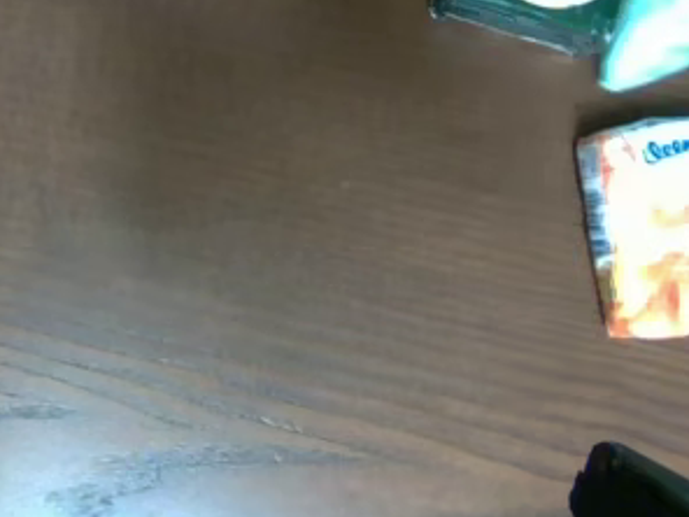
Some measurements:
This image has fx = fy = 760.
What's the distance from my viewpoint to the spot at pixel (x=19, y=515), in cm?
26
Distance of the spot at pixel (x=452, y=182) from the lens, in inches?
12
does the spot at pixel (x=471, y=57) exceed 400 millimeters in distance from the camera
No
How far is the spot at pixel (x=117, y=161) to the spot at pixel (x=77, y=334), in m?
0.07
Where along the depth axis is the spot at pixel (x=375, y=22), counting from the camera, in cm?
29
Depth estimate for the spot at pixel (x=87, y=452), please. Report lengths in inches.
10
